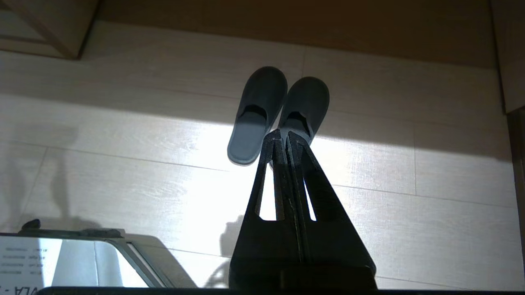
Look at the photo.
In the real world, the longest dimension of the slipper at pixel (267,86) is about 27 cm.
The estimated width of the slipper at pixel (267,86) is 10 cm.
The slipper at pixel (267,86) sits 66 cm from the camera.
